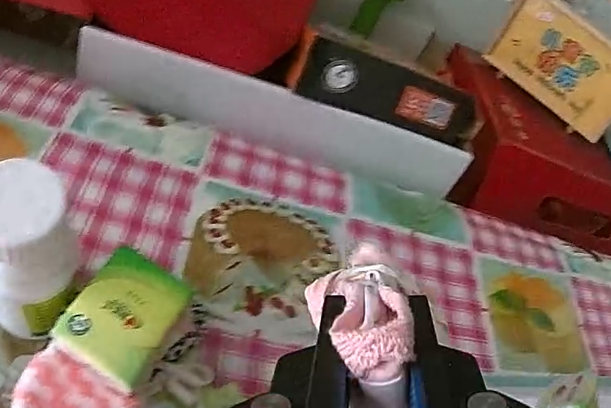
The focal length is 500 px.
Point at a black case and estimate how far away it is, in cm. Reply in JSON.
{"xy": [379, 88], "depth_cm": 45.7}
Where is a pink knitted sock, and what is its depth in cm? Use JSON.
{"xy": [371, 331], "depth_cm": 9.4}
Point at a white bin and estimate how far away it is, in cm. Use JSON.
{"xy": [274, 111], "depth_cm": 44.8}
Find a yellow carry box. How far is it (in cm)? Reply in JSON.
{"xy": [566, 63], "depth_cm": 61.6}
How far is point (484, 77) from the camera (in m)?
0.65
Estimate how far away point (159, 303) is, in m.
0.22
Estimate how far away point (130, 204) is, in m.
0.32
